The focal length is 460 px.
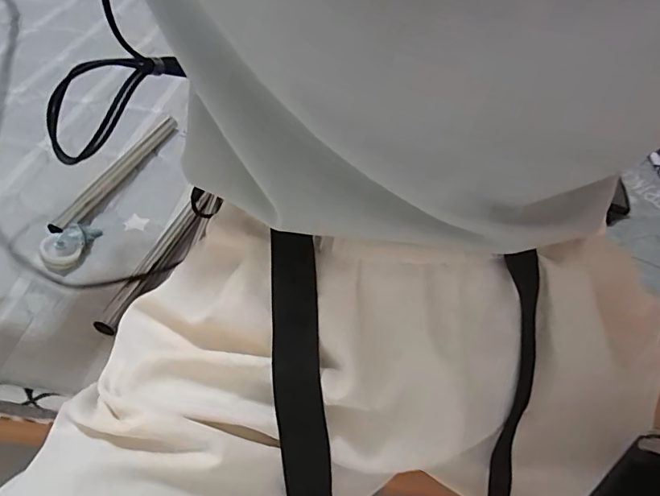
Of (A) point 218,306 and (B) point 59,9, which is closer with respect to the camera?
(A) point 218,306

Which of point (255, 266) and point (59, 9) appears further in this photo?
point (59, 9)

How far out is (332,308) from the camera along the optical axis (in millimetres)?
282

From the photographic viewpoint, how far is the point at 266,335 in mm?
291

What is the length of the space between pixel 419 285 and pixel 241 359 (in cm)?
12.4

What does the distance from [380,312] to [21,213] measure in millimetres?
497

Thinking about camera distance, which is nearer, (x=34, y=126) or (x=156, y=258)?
(x=156, y=258)

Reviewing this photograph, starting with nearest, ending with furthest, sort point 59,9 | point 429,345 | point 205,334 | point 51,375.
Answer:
point 429,345 → point 205,334 → point 51,375 → point 59,9

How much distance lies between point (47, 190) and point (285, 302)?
1.536 ft

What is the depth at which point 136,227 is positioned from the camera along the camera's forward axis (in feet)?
1.795

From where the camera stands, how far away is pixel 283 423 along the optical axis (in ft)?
0.957

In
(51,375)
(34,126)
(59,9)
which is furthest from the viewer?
(59,9)

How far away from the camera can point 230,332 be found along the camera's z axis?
0.300 meters

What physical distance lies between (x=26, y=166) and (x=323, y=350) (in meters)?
0.543

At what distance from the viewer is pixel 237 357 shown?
301 mm

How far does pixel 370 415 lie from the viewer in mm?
290

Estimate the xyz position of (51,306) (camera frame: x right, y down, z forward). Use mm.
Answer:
(-278, 58, 458)

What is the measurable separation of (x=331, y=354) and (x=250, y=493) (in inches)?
4.24

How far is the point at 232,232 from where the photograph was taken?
31.6cm

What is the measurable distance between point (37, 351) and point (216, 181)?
11.19 inches

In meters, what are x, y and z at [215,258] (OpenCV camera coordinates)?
(-0.080, 0.008, 0.320)

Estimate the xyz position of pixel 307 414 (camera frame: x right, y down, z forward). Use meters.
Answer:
(-0.014, 0.104, 0.289)

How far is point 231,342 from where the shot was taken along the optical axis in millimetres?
302
